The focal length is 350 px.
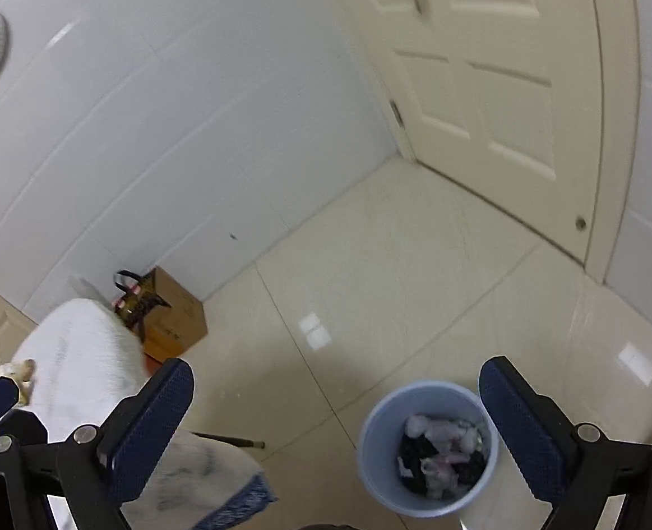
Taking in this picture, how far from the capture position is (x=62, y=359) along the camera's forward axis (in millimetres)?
327

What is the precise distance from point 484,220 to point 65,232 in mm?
1447

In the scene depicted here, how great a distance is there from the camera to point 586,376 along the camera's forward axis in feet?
2.051

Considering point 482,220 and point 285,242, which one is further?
point 285,242

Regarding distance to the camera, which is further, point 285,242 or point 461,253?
point 285,242

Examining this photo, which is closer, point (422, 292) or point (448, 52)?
point (448, 52)

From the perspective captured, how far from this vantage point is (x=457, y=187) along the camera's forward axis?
1.177m

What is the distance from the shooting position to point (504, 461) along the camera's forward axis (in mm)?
610

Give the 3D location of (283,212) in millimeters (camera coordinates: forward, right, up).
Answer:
(1366, -170, 210)

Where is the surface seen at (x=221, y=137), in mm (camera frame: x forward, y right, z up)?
(1084, -358, 433)

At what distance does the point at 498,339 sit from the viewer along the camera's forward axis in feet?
2.628

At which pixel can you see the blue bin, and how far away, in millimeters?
(428, 452), 630 millimeters

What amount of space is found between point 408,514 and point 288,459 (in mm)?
492

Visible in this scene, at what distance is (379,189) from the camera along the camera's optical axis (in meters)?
1.354

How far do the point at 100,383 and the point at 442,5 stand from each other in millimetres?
913

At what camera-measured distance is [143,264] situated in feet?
3.938

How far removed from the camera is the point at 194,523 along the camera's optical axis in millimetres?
225

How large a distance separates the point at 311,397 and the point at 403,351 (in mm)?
292
